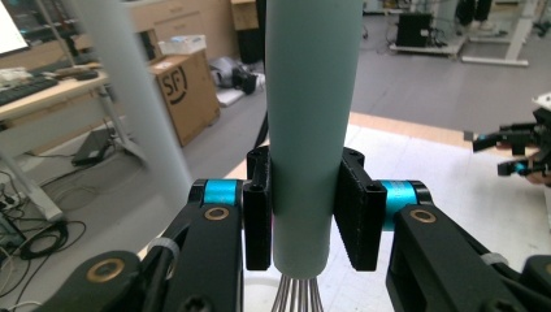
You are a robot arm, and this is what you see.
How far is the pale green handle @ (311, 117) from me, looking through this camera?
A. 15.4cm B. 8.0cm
B.
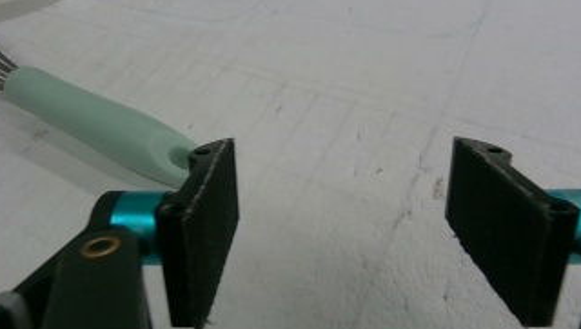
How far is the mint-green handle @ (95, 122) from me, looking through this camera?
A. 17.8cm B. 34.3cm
A.
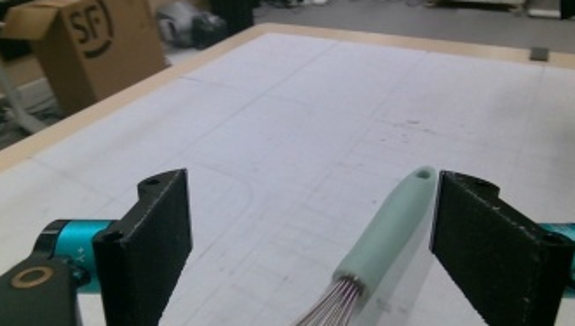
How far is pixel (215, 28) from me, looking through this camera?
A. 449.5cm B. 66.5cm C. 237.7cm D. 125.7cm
C.
